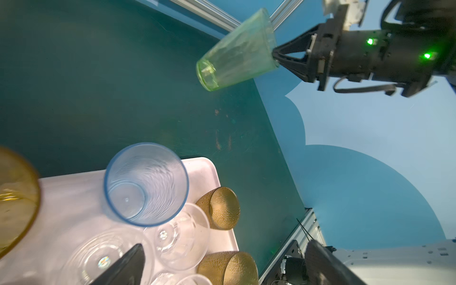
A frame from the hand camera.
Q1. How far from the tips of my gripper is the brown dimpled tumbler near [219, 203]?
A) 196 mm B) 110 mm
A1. A) 196 mm

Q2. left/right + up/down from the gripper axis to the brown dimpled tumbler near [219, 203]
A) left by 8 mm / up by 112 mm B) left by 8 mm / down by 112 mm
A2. B) left by 8 mm / down by 112 mm

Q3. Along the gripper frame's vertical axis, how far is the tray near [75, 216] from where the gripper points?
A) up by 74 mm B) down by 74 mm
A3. B) down by 74 mm

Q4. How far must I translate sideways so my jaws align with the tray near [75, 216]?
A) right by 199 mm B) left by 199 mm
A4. B) left by 199 mm

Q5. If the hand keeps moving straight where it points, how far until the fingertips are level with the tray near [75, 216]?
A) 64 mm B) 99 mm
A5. B) 99 mm

